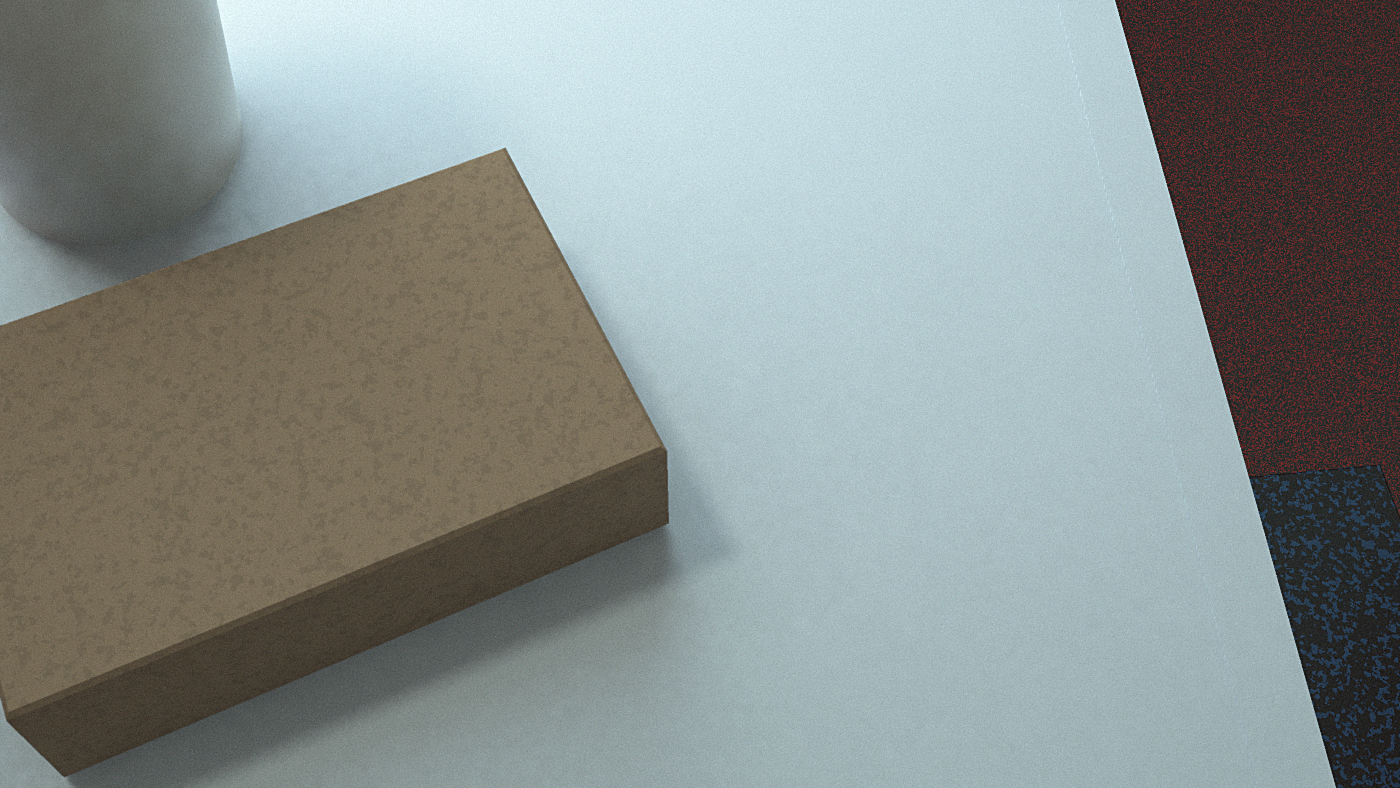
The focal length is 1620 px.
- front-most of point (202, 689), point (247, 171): Point (202, 689)
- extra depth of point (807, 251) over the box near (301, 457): 2 in
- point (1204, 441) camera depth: 11 in
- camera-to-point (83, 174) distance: 11 in
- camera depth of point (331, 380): 10 in
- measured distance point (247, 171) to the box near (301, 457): 3 in
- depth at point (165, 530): 9 in
